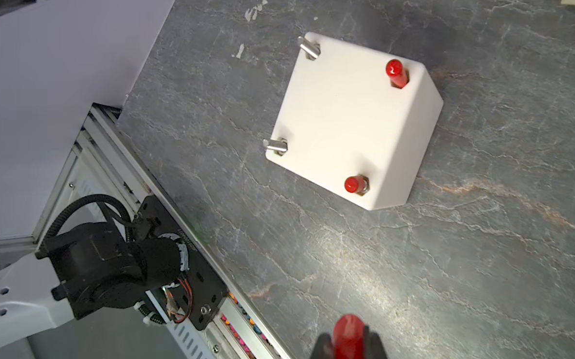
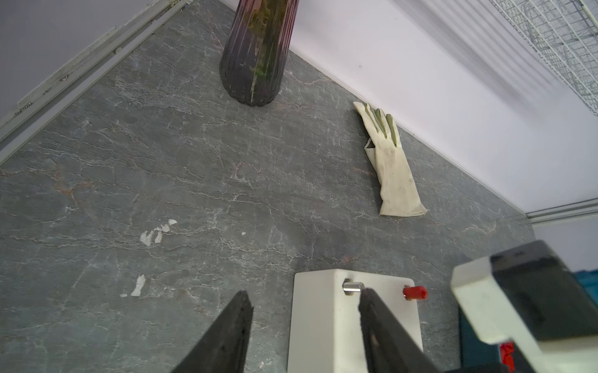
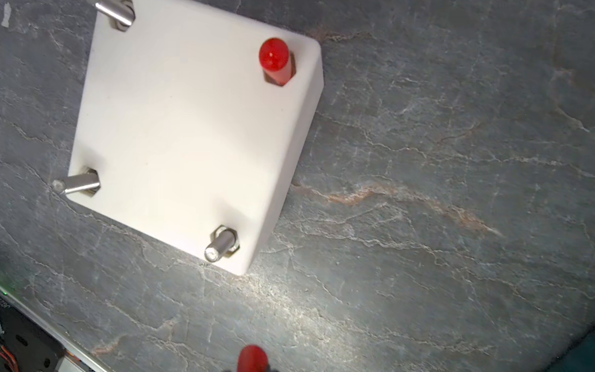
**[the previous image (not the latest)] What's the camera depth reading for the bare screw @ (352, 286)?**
roughly 20.1cm

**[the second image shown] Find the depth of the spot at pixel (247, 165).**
roughly 32.5cm

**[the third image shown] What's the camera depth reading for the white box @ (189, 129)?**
roughly 15.4cm

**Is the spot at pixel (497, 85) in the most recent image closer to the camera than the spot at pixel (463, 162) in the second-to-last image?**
yes

